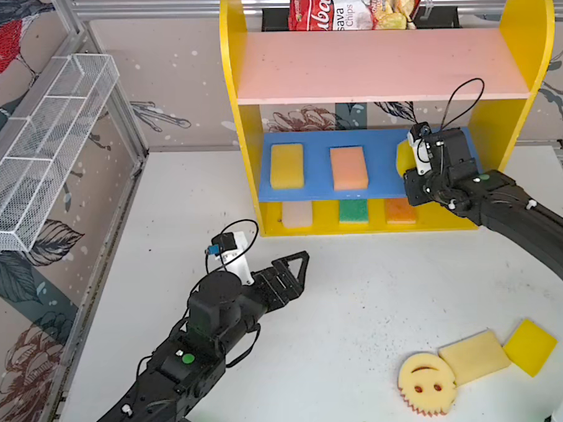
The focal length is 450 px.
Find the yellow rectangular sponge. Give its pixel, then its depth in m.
(287, 165), 0.976 m
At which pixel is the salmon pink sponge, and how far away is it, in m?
(349, 166), 0.967 m
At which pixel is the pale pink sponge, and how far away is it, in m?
(296, 214), 1.048 m
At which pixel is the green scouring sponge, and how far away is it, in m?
(352, 211), 1.067 m
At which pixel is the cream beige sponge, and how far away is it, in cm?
(476, 356), 85.8 cm
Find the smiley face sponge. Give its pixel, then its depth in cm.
(428, 383), 81.4 cm
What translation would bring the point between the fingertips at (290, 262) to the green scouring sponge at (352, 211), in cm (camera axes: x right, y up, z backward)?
12.1, 7.5, -27.4
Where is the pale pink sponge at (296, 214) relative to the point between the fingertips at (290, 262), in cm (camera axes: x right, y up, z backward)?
-0.9, 6.9, -25.4
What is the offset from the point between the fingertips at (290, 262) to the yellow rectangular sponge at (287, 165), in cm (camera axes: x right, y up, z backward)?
-2.4, 17.8, -18.3
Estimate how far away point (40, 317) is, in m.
0.87
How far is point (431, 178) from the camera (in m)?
0.79
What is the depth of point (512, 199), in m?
0.63
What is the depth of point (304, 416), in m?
0.81
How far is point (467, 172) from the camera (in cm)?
72.2
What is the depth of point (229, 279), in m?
0.62
